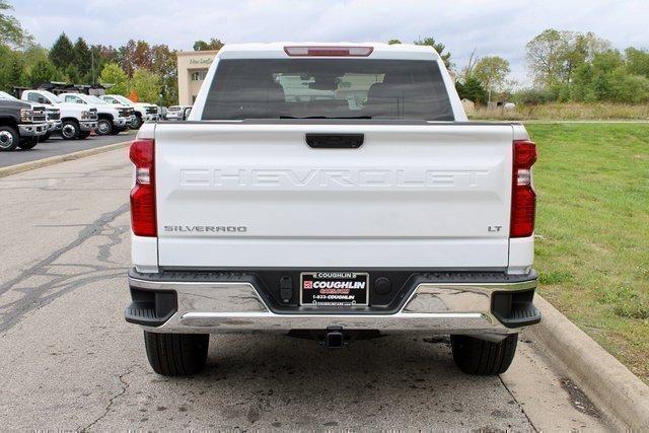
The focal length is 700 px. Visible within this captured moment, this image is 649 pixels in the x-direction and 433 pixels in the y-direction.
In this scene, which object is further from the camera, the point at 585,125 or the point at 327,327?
the point at 585,125

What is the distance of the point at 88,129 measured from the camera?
29562 mm

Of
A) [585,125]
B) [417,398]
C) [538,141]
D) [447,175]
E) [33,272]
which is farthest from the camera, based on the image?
[585,125]

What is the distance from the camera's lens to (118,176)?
15586 mm

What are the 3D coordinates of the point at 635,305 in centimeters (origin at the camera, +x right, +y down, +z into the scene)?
(238, 68, 532)

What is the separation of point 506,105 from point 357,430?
4855 cm

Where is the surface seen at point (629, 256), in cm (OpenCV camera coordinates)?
(305, 40, 697)

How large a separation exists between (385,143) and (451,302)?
2.83ft

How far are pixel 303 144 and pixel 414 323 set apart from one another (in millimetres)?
1057

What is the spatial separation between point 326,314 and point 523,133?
1340 millimetres

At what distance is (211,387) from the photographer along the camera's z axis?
420 cm

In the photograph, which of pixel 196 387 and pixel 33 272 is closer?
pixel 196 387

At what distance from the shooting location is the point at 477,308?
11.5ft

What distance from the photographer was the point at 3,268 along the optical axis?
713 cm

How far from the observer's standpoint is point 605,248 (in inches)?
289

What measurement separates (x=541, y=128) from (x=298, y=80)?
84.5 feet

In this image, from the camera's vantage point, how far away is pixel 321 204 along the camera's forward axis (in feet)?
11.3

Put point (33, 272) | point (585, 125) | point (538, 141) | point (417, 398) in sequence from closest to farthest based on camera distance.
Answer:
point (417, 398)
point (33, 272)
point (538, 141)
point (585, 125)

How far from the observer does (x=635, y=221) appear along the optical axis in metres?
9.01

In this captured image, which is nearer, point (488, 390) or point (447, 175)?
point (447, 175)

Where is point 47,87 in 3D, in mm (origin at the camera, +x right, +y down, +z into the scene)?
(-15782, -7328, 39625)

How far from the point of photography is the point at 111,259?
7.62 metres

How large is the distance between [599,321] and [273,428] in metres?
2.62
